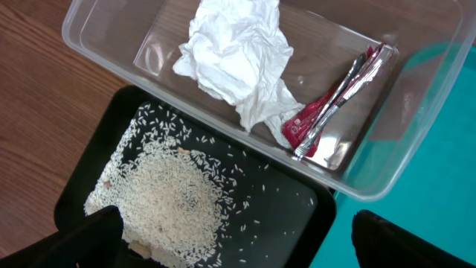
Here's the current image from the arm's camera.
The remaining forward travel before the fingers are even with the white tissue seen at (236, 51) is 8.3 in.
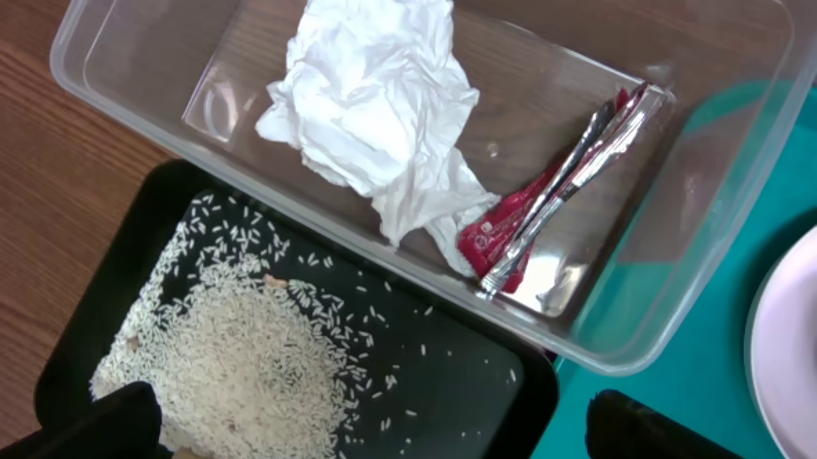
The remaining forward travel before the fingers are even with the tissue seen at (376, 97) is 8.2 in.
